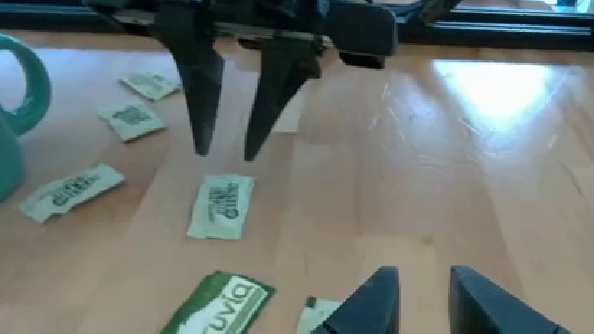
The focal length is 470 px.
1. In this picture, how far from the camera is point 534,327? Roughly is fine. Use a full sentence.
Measured from the camera, point 534,327 is 7 centimeters away.
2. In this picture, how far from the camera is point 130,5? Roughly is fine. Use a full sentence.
Measured from the camera, point 130,5 is 31 centimeters away.
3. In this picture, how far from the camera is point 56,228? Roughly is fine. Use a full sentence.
Measured from the camera, point 56,228 is 30 centimeters away.
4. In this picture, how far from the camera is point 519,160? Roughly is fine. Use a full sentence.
Measured from the camera, point 519,160 is 34 centimeters away.
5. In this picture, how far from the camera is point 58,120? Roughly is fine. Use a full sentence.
Measured from the camera, point 58,120 is 41 centimeters away.
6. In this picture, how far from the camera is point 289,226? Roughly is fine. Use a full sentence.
Measured from the camera, point 289,226 is 29 centimeters away.
